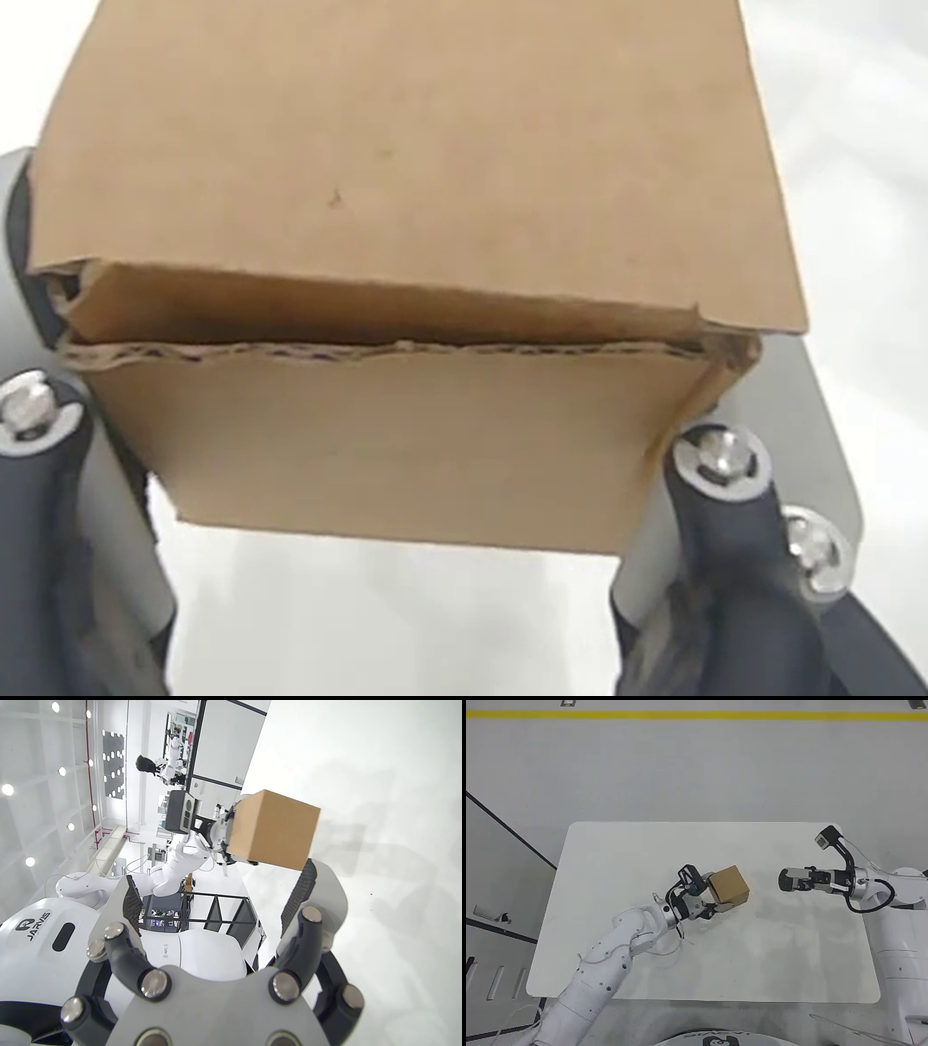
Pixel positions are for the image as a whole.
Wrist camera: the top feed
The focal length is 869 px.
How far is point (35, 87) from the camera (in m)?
0.351
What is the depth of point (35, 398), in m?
0.089
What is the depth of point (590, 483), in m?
0.110
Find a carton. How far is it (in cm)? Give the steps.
Position in the image: (416, 134)
Opposite edges: (29, 183), (786, 211)
Apparent size = √((786 - 29)² + (211 - 183)²) = 758 px
True size ≈ 8.1 cm
Distance = focal length × true size / apparent size = 869 × 8.1 / 758 = 9.3 cm
